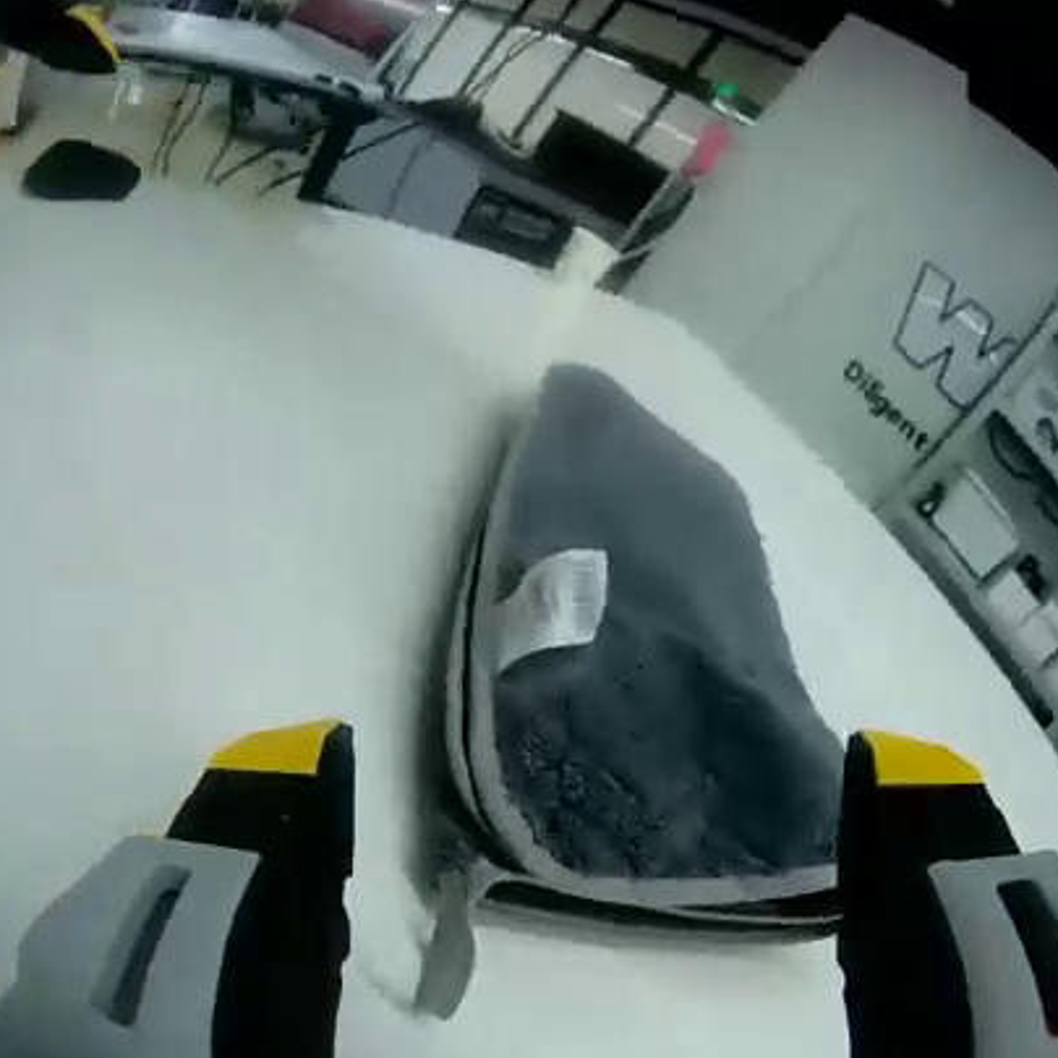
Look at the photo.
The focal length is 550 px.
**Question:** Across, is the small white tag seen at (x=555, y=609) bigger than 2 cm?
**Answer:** yes

